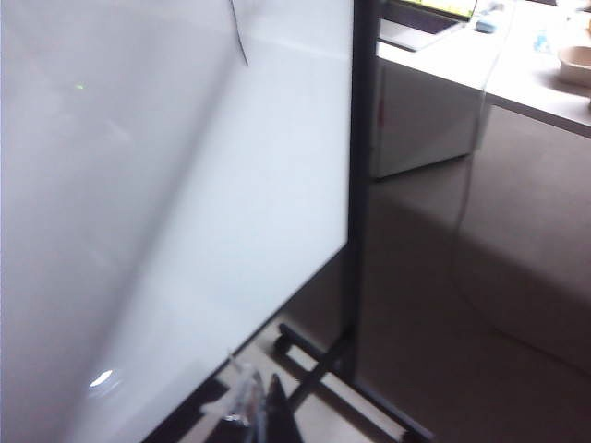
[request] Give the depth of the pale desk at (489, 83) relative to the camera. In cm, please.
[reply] Roughly 97.6 centimetres from the viewpoint.
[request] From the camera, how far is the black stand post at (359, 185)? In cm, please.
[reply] Somewhere near 66.9 centimetres.
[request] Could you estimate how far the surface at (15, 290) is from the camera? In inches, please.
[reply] It's about 12.6 inches away.
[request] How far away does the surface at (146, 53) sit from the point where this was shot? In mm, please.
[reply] Roughly 315 millimetres.
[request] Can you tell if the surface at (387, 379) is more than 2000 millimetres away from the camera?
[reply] no
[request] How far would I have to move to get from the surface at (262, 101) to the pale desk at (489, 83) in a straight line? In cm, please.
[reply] Approximately 74.7 centimetres.
